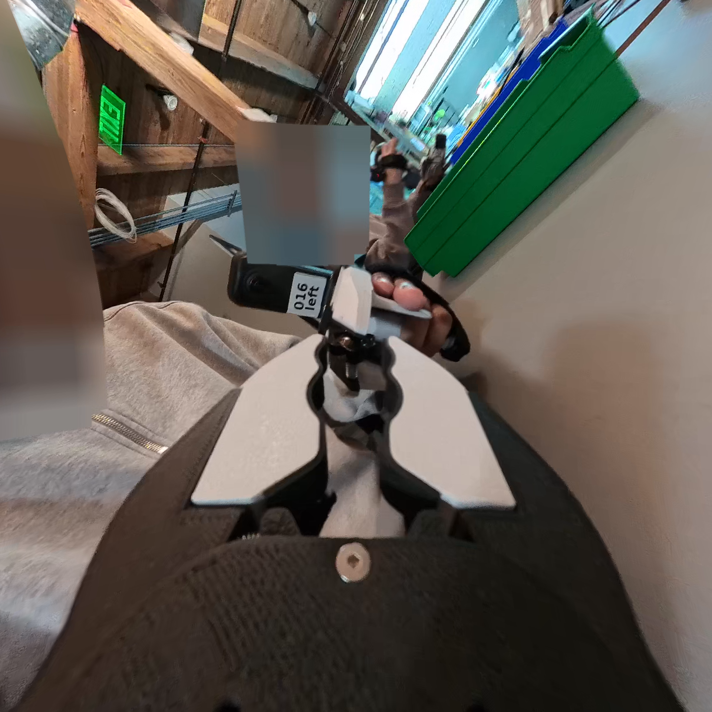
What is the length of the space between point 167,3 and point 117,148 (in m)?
1.082

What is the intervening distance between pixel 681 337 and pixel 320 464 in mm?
171

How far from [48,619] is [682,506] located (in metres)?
0.342

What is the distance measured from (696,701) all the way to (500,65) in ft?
22.327

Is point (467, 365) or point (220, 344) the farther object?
point (220, 344)

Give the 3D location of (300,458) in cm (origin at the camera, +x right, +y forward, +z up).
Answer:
(-1.3, 7.3, -2.5)

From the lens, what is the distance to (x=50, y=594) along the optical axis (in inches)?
7.71

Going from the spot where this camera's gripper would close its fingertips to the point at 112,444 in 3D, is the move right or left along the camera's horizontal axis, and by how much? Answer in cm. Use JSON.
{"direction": "left", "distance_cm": 22.1}

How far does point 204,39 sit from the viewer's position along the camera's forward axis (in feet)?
8.833

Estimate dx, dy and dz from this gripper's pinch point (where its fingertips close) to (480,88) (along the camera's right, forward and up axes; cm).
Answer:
(200.9, 467.7, 431.9)

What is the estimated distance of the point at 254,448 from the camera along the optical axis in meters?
0.075

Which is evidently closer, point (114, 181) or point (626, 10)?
point (626, 10)

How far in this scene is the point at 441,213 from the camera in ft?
1.375

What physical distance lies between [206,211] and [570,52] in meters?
4.553

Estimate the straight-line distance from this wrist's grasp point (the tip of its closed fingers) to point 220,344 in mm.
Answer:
308

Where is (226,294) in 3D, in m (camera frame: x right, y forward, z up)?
(-1.973, 4.534, 0.926)

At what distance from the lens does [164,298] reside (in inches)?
193.78

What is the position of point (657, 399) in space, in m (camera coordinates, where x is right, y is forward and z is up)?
(0.128, 0.127, -0.019)

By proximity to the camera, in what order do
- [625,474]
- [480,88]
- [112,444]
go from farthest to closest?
[480,88] → [112,444] → [625,474]

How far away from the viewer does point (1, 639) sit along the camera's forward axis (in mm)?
186

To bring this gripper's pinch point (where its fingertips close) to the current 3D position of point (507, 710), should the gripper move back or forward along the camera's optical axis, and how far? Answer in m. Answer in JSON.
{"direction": "back", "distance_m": 0.108}

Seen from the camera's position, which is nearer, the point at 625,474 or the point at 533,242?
the point at 625,474

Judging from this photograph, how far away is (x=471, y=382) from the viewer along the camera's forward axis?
0.252m

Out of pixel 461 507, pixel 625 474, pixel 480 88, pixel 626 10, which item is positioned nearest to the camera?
pixel 461 507

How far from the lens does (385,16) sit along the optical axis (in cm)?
469.1

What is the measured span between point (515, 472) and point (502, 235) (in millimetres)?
428

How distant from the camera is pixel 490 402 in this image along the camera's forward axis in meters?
0.218
